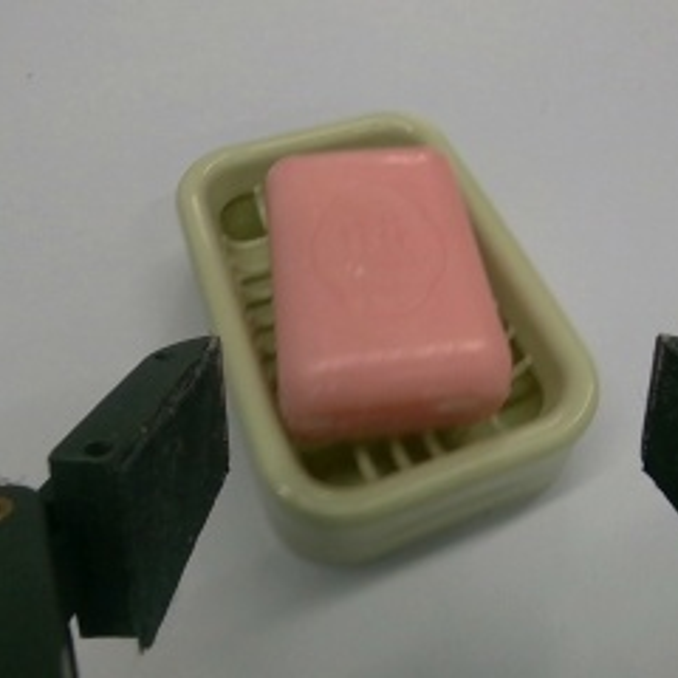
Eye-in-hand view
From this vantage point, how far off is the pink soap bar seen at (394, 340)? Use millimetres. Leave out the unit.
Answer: 137
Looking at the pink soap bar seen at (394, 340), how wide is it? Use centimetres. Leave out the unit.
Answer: 5.1
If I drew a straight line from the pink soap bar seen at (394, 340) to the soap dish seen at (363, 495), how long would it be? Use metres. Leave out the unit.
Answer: 0.035
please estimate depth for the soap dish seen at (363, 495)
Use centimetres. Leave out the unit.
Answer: 13.2
